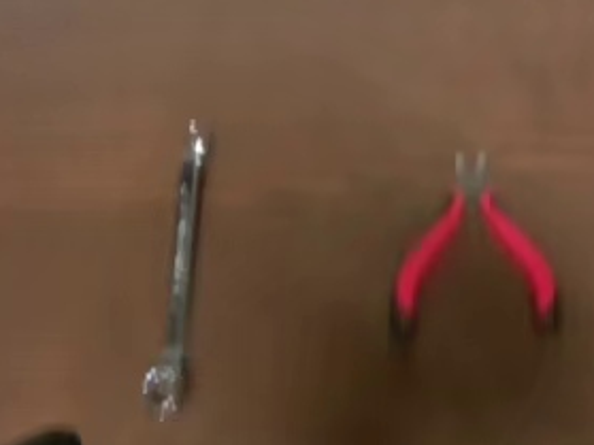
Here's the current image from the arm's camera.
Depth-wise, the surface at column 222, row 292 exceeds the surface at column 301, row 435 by 48 mm.
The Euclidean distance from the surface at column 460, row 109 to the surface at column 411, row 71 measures 43 mm.
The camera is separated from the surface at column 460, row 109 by 387 mm.
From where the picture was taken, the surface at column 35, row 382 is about 358 mm away.
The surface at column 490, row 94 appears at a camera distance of 388 mm.
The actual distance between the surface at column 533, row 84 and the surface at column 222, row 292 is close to 210 mm.
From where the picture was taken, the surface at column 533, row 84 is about 386 mm away.
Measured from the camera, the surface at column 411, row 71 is 411 mm away.
